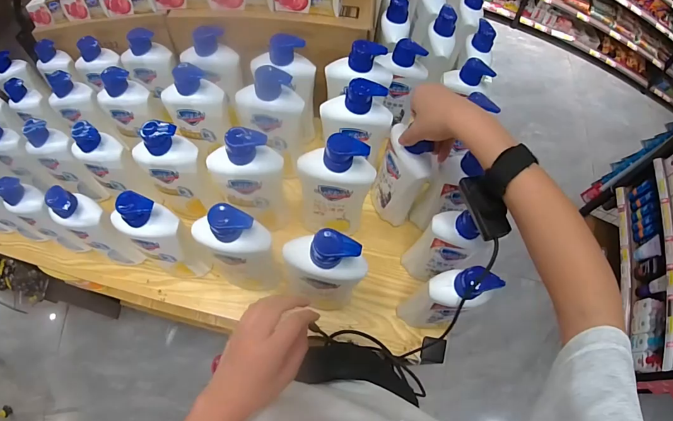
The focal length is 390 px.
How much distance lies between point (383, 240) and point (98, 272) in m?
0.514

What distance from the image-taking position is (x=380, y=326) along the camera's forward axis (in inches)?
23.86

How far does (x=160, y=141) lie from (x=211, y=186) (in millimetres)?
174

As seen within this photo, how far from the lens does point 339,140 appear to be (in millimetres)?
464

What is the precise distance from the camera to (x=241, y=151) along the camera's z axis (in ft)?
1.502

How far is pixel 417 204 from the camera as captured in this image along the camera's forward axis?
2.172 ft

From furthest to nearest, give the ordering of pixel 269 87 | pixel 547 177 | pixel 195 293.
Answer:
pixel 195 293 → pixel 269 87 → pixel 547 177

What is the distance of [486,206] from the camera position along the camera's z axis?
369mm

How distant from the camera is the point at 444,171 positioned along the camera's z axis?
53.1cm

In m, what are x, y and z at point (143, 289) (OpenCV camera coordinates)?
(-0.331, 0.130, 0.600)

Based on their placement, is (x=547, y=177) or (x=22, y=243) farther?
(x=22, y=243)

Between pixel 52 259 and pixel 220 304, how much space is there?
0.374 m

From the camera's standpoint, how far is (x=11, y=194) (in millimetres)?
426

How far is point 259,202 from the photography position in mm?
558

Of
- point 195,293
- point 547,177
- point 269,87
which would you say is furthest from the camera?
point 195,293

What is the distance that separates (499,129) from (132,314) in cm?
155.4

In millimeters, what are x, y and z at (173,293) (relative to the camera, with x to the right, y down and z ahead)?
(-274, 136, 604)

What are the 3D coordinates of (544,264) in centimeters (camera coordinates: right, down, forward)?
(19.0, 4.1, 31.4)

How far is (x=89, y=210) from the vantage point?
17.46 inches

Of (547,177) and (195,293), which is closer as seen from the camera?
(547,177)

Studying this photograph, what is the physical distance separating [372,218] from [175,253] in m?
0.332

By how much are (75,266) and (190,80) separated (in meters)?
0.420
